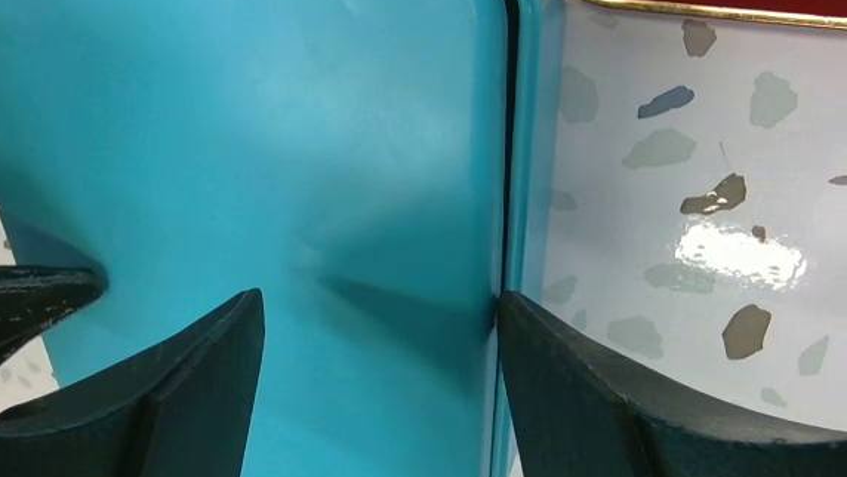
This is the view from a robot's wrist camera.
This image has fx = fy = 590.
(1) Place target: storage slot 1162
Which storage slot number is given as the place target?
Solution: The place target is storage slot 1162.
(2) How much does the wrist need to advance for the fingertips to be even with the spot at 225,168? Roughly is fine. Answer in a sentence.
Solution: In the pointing direction, the distance still to close between the jaws and the spot at 225,168 is 4 cm.
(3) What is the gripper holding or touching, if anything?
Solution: One of its fingers appears to be touching the edge of a flat blue object.
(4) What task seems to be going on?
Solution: The gripper seems to be working at the edge of a blue object, perhaps to open or move it.
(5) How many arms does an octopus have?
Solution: Eight arms
(6) Does the ray from the fingers go within 3 cm of the spot at 225,168?
Solution: No
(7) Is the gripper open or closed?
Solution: The gripper is open, with a clear gap between its fingers.
